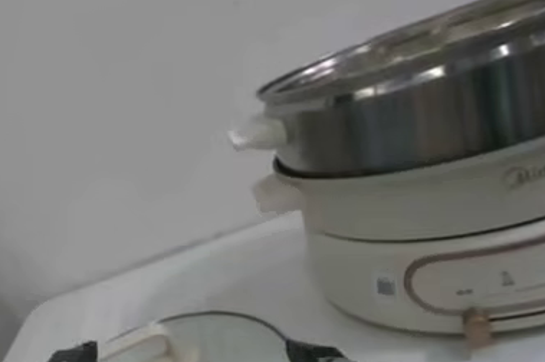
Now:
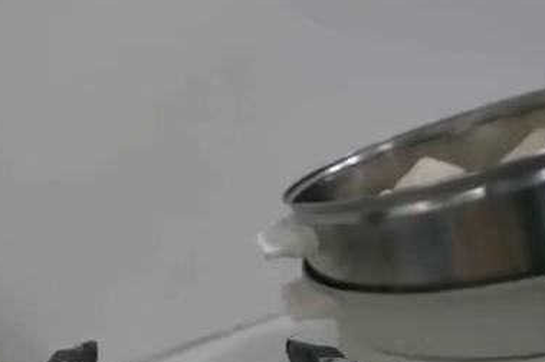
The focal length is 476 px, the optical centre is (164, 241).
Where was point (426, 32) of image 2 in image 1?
out of view
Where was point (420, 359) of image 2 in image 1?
[376, 243]
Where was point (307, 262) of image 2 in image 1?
[277, 159]
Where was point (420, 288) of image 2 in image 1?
[379, 170]
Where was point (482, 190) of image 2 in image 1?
[443, 68]
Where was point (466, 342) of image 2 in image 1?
[418, 222]
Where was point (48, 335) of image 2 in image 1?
[29, 243]
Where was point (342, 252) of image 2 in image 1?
[309, 140]
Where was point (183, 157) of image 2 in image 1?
[162, 61]
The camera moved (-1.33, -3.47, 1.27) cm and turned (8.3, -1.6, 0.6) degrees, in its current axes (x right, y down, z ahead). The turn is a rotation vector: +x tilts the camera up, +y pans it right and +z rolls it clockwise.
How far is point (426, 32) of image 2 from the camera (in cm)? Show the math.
Match in image 1: out of view, so can't triangulate
Depth by eye: about 66.9 cm
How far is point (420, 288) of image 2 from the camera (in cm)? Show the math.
Match in image 1: (379, 170)
Lens distortion: small
Without the rotation = (379, 170) rotated by (-8.3, 1.6, -0.6) degrees = (392, 237)
Disparity in y = 237 - 288 = -51 px
Pixels from centre = 237 - 241 = -4 px
Depth = (focal length * move down - pixels from centre * move ahead) / disparity = (476 * (-3.47) - (-4) * 1.27) / (-51) = (-1651.72 - (-5.08)) / (-51) = -1646.64 / (-51) = 32.3 cm
